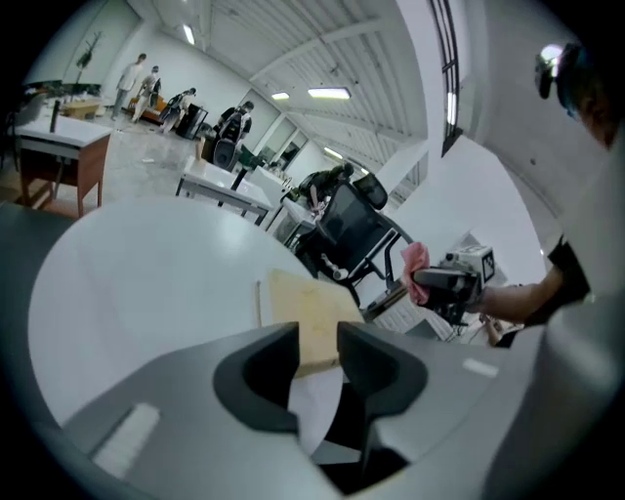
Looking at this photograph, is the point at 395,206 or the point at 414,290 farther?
the point at 395,206

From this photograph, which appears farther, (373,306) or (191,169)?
(373,306)

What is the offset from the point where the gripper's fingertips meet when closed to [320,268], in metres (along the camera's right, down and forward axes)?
(0.016, 0.086, 0.972)

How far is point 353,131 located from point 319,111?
1.213 m

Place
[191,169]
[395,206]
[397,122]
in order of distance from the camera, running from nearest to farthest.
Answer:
[191,169] < [397,122] < [395,206]

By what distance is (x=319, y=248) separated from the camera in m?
1.200

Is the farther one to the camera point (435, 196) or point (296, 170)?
point (296, 170)

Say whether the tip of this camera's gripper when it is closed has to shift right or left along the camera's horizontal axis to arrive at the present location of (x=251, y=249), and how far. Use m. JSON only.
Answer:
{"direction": "left", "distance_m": 0.162}

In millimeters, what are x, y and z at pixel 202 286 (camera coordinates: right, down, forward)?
(-171, 56, 184)

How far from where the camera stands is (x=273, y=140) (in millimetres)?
4528

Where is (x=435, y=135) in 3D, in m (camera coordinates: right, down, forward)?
(1.683, -1.640, 1.451)

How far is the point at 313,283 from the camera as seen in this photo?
288mm

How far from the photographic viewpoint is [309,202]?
199.7 cm

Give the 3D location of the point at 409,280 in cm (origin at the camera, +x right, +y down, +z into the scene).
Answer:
(14.8, 5.1, 21.3)

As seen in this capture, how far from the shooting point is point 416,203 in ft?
7.397

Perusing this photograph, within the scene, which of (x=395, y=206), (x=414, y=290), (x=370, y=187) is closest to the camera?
(x=414, y=290)

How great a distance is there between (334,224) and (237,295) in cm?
101.9

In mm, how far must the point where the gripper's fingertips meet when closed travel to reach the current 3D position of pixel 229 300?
171

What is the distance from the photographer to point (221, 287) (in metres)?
0.205

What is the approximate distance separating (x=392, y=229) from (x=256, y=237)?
125.0 cm

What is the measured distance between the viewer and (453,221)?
5.993ft

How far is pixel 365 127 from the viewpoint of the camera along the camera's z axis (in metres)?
2.514

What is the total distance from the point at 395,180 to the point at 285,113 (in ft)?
16.349

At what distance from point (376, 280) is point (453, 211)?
1.933m

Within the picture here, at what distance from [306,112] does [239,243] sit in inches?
215.62

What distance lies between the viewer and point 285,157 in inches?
196.14

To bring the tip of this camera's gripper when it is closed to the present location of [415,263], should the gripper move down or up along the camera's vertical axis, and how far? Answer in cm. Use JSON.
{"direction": "up", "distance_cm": 3.1}
